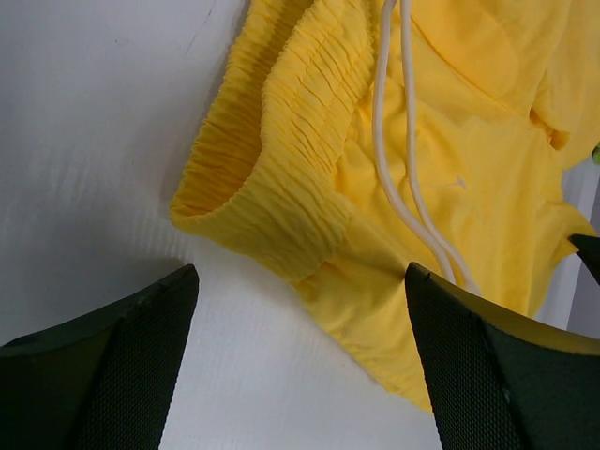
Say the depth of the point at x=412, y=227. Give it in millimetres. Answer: Close to 183 millimetres.
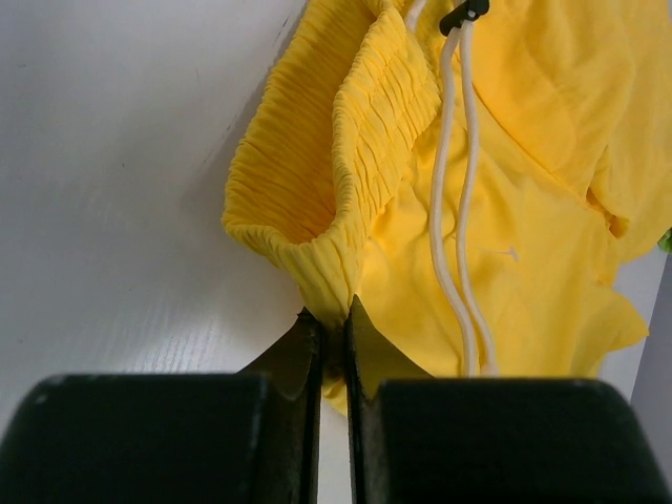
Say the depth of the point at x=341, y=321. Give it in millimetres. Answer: Close to 115 millimetres.
